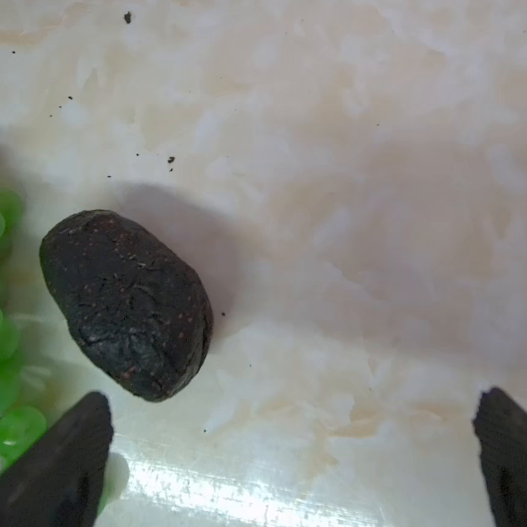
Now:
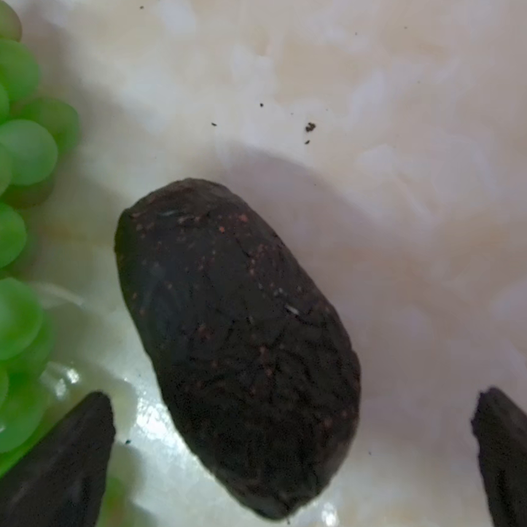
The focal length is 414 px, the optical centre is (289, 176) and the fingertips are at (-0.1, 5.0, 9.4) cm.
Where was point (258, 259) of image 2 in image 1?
[120, 242]
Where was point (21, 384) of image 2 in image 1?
[0, 368]
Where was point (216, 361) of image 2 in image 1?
[95, 303]
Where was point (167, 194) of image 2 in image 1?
[65, 220]
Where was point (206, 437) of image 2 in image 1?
[97, 351]
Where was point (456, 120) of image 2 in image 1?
[264, 126]
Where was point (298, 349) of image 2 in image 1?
[145, 285]
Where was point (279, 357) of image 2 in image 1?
[133, 292]
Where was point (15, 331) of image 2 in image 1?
out of view
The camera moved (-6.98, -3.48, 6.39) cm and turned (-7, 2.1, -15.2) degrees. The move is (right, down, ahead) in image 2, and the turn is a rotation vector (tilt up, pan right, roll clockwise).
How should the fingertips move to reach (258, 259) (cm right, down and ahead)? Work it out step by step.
In image 1: (120, 242)
Lens distortion: small
Without the rotation = (120, 242) rotated by (7, -2.1, 15.2) degrees = (98, 143)
Shift in x = 98 − 258 = -160 px
Pixels from centre = 98 − 289 = -191 px
Depth = (focal length × move right − pixels from centre × move ahead) ÷ shift = (414 × (-6.98) − (-191) × 6.39) ÷ (-160) = (-2889.72 − (-1220.49)) ÷ (-160) = -1669.23 ÷ (-160) = 10.4 cm
Right of the camera = (x − centre x) × depth ÷ focal length = (258 − 289) × 10.4 ÷ 414 = -0.8 cm
Down from the camera = (y − centre y) × depth ÷ focal length = (259 − 176) × 10.4 ÷ 414 = 2.1 cm
Offset = (right, down, depth) − fingertips = (-0.8, 2.1, 10.4) − (-0.1, 5.0, 9.4) = (-0.7, -2.9, 1.0) cm
Between the fingers? no
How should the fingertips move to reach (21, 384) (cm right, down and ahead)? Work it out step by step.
In image 1: (0, 368)
Lens distortion: small
Without the rotation = (0, 368) rotated by (7, -2.1, 15.2) degrees = (-46, 233)
Shift in y = 233 − 384 = -151 px
Pixels from centre = 233 − 176 = 57 px
Depth = (focal length × move down − pixels from centre × move ahead) ÷ shift = (414 × (-3.48) − 57 × 6.39) ÷ (-151) = (-1440.72 − 364.23) ÷ (-151) = -1804.95 ÷ (-151) = 12.0 cm
Right of the camera ≈ -7.8 cm
Down from the camera ≈ 5.6 cm
Offset = (right, down, depth) − fingertips = (-7.8, 5.6, 12.0) − (-0.1, 5.0, 9.4) = (-7.7, 0.6, 2.6) cm
Between the fingers? no
